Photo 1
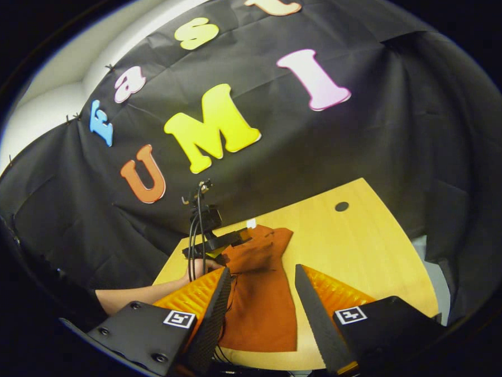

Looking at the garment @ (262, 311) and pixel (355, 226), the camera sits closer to the garment @ (262, 311).
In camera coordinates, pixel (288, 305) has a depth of 355 millimetres.
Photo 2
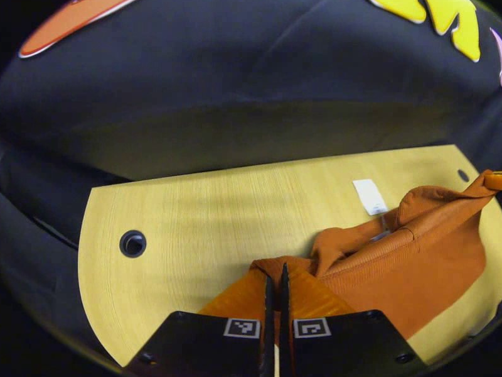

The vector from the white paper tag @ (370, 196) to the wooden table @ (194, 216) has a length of 312 millimetres.
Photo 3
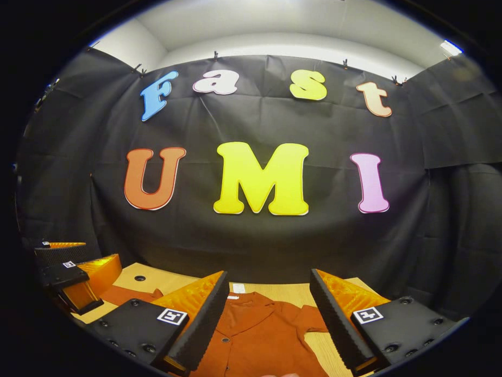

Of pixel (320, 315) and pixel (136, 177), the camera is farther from pixel (136, 177).
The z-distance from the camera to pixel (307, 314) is 390 millimetres.
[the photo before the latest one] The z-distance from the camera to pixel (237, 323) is 67 millimetres.
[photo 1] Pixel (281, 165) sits 723 millimetres from the camera.
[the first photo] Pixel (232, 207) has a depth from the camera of 855 millimetres.
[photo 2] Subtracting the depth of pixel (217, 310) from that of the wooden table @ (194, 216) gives 220 millimetres.
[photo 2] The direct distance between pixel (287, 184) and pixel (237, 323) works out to 292 millimetres.
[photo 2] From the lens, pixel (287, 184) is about 341 millimetres away.
